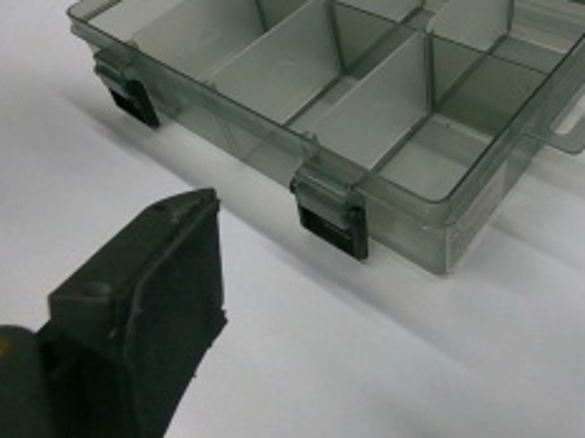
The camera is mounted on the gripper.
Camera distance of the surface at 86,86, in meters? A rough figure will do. Depth: 0.28 m.
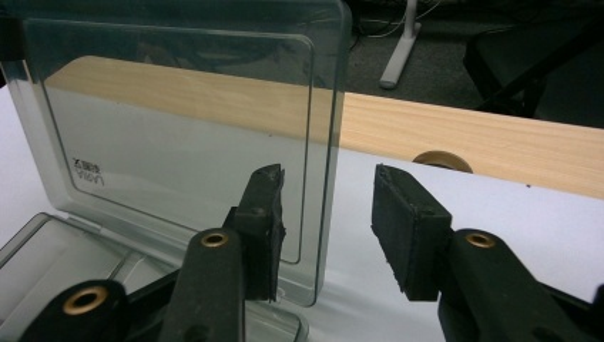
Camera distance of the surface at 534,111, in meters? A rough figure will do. Depth: 0.49 m.
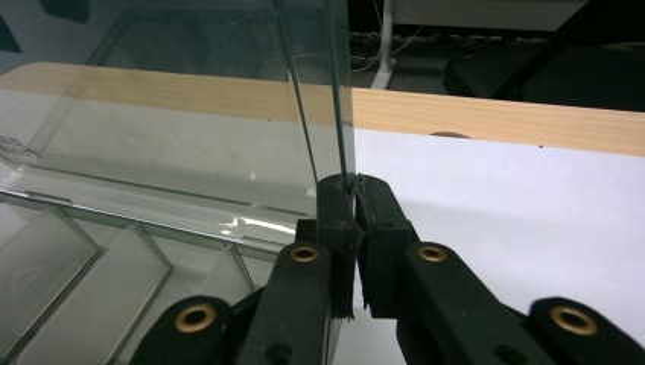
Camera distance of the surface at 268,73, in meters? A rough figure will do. Depth: 0.08 m.
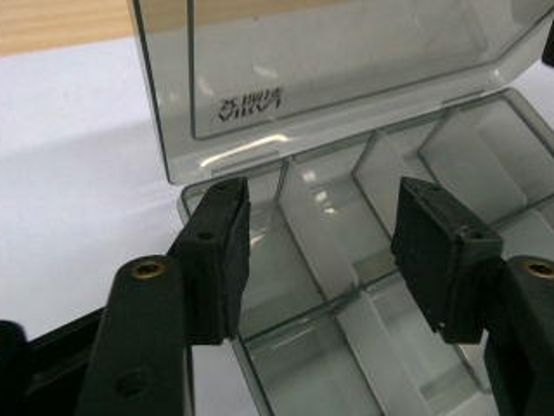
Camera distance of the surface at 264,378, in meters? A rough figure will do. Depth: 0.16 m.
